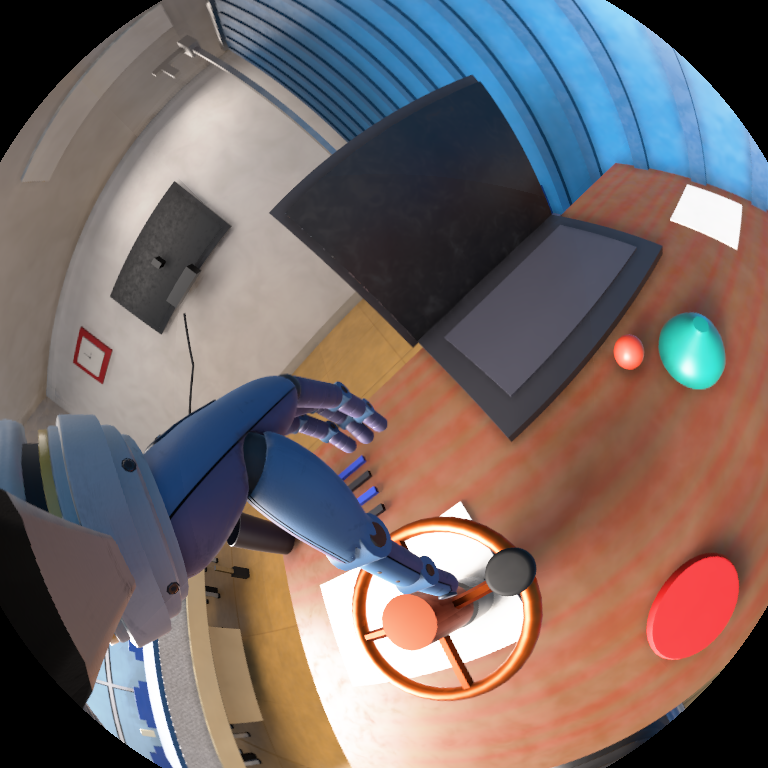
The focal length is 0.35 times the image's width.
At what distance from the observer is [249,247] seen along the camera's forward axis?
198.8 cm

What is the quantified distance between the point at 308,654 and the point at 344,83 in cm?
222.6

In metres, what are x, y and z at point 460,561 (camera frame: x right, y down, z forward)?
(0.094, 0.219, 0.270)

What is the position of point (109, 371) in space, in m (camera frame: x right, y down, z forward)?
(-3.184, -0.145, 1.922)

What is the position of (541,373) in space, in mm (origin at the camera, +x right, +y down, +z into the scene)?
(210, -14, 313)

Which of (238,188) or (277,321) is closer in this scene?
(238,188)

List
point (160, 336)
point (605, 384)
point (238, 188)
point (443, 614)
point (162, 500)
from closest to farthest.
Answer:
1. point (162, 500)
2. point (443, 614)
3. point (605, 384)
4. point (238, 188)
5. point (160, 336)

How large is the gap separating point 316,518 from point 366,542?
0.02 metres

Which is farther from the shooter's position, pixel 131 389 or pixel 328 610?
pixel 131 389

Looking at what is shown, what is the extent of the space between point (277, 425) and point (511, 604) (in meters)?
0.31

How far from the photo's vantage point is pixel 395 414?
479 millimetres

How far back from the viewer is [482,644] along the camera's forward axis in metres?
0.19

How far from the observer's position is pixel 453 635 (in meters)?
0.21

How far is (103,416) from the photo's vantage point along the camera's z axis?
210.9 centimetres

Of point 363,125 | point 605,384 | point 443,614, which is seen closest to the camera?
point 443,614

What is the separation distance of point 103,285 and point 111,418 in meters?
1.78

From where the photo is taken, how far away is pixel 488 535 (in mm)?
184

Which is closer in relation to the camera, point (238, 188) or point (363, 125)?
point (363, 125)

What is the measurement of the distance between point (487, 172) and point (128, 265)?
2.88 meters

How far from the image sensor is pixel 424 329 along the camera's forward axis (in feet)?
1.64

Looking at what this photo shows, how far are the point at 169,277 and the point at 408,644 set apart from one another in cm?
280.6

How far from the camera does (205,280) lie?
1.98 m

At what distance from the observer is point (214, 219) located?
65.56 inches
